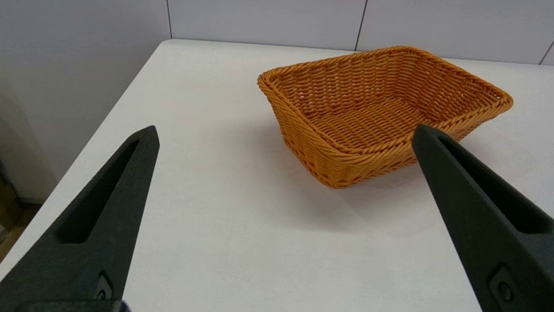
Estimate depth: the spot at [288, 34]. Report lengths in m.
roughly 0.688 metres
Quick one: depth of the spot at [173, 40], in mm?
roughly 670 millimetres
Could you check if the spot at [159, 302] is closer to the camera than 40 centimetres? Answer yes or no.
yes
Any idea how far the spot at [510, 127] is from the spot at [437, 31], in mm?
roughly 254 millimetres
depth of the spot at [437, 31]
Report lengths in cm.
roughly 69.1 centimetres
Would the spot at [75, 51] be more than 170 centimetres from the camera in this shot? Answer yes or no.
no
